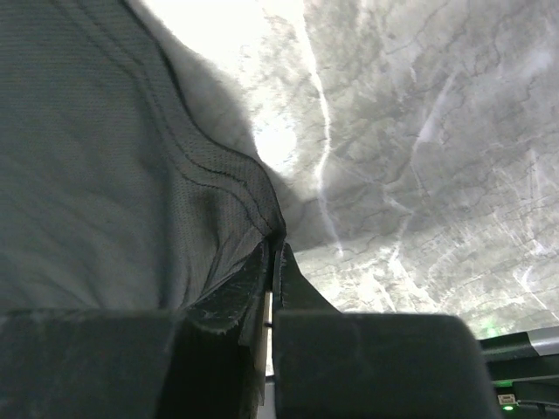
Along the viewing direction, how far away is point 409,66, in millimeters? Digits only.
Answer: 94
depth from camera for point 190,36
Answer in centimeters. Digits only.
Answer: 10.2
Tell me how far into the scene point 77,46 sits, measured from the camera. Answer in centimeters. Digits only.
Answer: 11.3
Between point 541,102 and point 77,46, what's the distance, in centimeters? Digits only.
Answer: 14.2
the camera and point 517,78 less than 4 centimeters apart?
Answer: nope
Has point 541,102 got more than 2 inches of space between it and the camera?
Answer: yep
